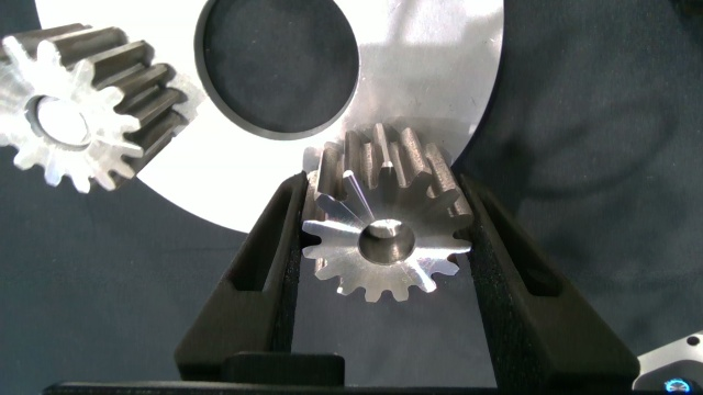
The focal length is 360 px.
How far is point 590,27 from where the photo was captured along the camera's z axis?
116mm

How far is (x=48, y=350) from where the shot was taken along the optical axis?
204mm

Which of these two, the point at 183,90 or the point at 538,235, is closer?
the point at 183,90

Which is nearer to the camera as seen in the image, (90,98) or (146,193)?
(90,98)

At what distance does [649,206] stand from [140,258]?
0.761ft

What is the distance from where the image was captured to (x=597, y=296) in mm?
186

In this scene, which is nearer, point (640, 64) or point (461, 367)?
point (640, 64)

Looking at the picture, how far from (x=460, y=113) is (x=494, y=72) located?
1.7 centimetres

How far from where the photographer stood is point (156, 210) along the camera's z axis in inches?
5.98

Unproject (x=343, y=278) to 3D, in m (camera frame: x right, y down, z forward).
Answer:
(-0.003, 0.025, 0.112)

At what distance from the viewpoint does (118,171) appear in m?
0.10

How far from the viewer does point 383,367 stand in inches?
8.52

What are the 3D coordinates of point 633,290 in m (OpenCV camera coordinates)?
(0.147, 0.049, 0.183)

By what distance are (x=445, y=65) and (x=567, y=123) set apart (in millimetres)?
56

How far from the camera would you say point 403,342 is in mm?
203

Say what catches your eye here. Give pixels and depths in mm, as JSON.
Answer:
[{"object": "larger gear", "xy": [383, 229], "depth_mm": 114}, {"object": "round silver plate", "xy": [441, 66], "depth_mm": 115}]

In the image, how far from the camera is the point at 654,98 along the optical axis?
12.9 cm

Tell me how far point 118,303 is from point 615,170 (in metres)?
0.24
